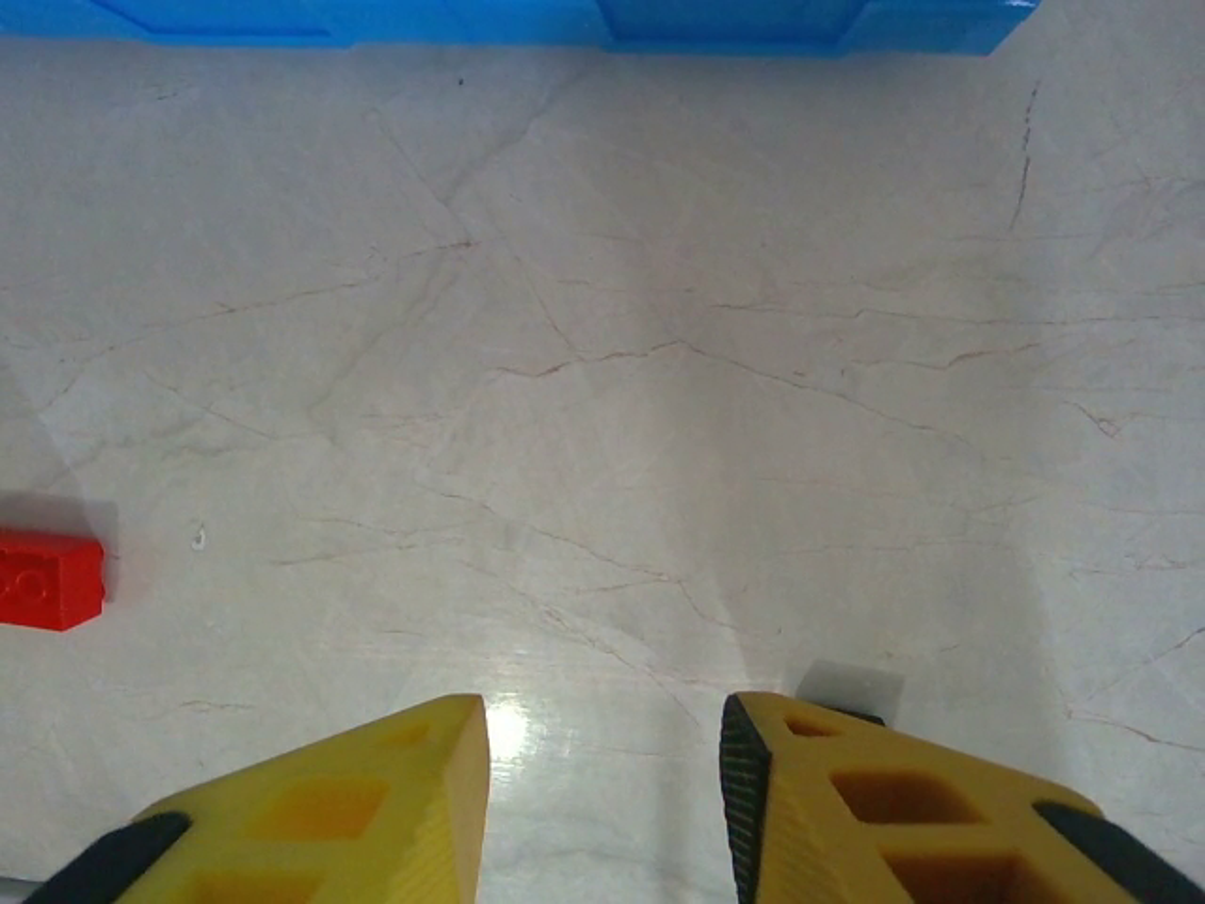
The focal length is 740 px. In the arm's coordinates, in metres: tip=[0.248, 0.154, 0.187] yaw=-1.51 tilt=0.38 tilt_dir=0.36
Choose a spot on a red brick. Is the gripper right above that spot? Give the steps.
Red brick: pixel (48, 579)
Spot straight below the gripper: (659, 504)
Offset right in the picture ≈ -0.232 m
Offset up in the picture ≈ -0.029 m
Picture right, in the arm's axes = (cos(yaw), sin(yaw)) = (cos(-1.51), sin(-1.51)) = (0.061, -0.998)
Picture up, in the arm's axes = (-sin(yaw), cos(yaw)) = (0.998, 0.061)
Move = offset right × picture right + offset up × picture up = -0.232 × (0.061, -0.998) + (-0.029) × (0.998, 0.061) = (-0.043, 0.230) m
New position = tip + move = (0.248, 0.154) + (-0.043, 0.230) = (0.205, 0.384) m
Distance to move = √((-0.043)² + 0.230²) = 0.234 m
Lined up (within 0.02 m)? 0.234 ≥ 0.02, so no
